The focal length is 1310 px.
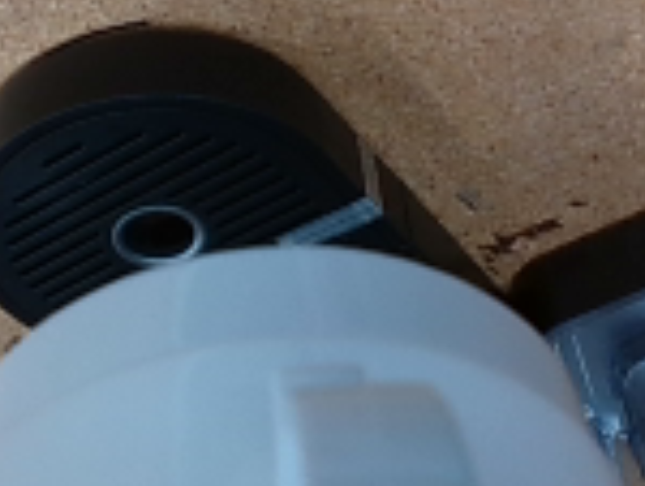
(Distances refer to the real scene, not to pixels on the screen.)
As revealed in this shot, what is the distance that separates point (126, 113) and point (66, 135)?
19 mm

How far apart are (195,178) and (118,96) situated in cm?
3.8

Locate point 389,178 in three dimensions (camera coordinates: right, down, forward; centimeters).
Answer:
(2.1, -2.0, 41.3)

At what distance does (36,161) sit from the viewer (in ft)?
1.191

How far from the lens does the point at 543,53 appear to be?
39.1cm

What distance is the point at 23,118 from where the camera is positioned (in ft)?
1.171

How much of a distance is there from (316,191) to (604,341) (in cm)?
12.2

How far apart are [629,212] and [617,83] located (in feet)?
0.201

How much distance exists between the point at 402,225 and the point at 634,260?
8.8cm

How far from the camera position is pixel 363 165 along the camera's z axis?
1.298ft

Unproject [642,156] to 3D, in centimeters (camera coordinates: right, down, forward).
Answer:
(10.2, -2.8, 42.9)

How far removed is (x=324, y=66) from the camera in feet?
1.268

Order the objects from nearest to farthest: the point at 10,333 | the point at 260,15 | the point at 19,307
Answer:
the point at 260,15, the point at 19,307, the point at 10,333

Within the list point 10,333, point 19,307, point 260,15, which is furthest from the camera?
point 10,333

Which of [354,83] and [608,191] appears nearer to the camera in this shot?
[354,83]

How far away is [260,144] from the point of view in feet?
1.200

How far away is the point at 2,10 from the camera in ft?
1.179

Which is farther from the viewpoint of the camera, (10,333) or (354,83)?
(10,333)

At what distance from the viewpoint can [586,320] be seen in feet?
1.459

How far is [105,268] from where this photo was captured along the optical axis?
40.0cm

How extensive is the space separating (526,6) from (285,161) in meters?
0.081

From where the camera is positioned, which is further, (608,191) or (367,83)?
(608,191)

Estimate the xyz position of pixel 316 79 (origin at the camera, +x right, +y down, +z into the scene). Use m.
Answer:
(-0.002, -0.049, 0.390)
